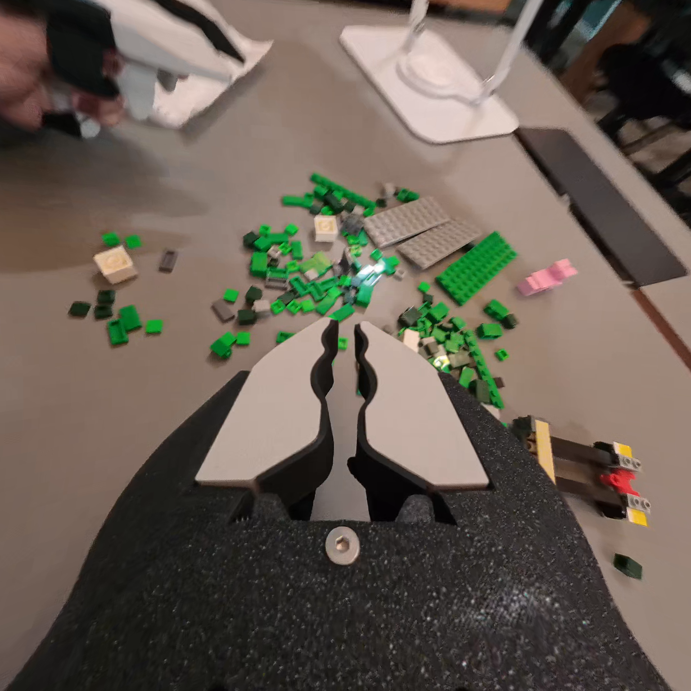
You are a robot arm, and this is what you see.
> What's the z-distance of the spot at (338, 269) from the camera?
22.5 cm
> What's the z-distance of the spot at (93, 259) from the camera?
19.2 cm
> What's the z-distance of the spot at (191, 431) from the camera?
7.4 cm
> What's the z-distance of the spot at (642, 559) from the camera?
18.5 cm
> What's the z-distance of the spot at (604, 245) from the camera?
32.0 cm
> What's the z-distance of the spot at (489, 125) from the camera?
36.1 cm
